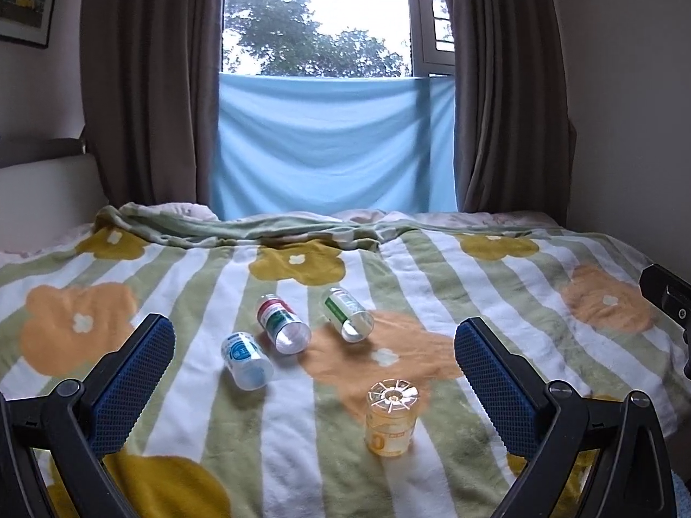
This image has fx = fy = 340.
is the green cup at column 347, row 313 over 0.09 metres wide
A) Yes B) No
B
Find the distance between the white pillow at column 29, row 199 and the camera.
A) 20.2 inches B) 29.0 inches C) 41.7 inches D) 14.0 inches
B
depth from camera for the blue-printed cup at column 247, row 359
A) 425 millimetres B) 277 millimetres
A
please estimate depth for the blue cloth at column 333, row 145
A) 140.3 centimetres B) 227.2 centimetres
A
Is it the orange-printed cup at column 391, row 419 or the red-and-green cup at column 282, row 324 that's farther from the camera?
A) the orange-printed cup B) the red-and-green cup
B
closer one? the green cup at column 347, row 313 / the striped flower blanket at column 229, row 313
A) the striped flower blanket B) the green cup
B
